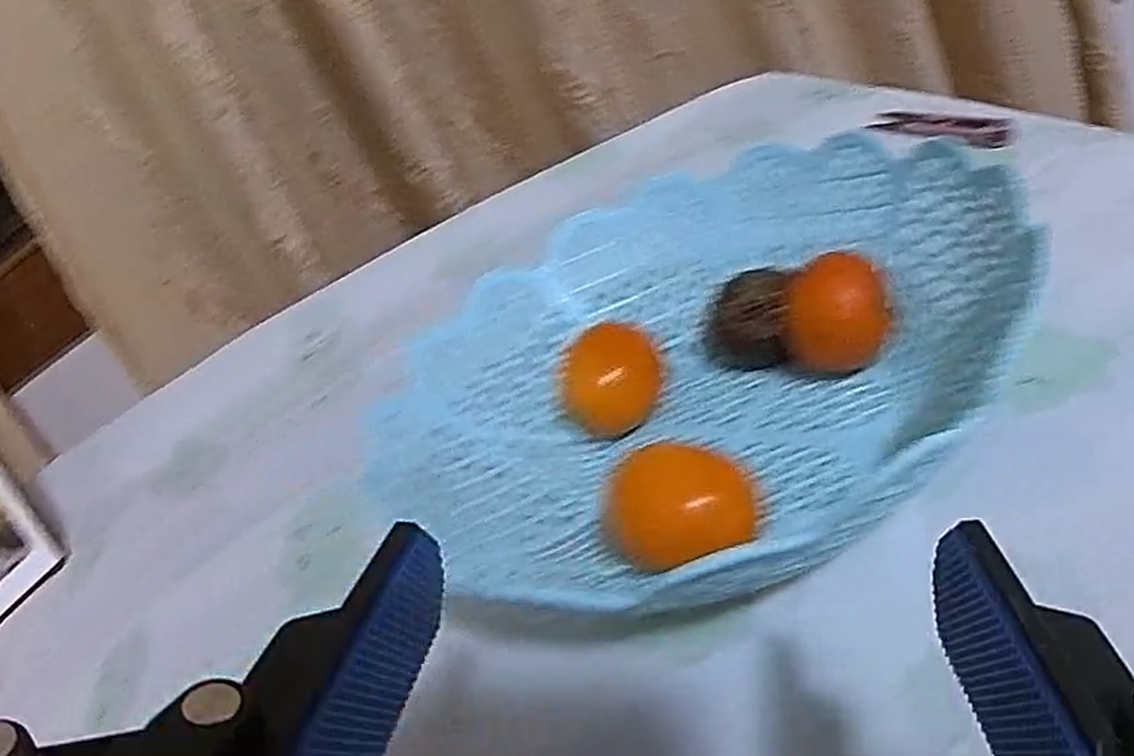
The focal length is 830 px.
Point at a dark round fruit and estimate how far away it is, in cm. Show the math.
Location: (745, 330)
Edge pixels: (743, 367), (751, 270)
Size in pixels = sqrt((751 - 743)**2 + (367 - 270)**2) = 97 px
Real size ~ 3.5 cm
Depth = focal length * real size / size in pixels = 830 * 3.5 / 97 = 29.9 cm
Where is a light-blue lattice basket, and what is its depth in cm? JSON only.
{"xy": [475, 452], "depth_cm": 27.3}
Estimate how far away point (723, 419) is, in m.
0.28
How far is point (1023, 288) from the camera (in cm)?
19.5
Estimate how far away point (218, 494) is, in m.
0.39
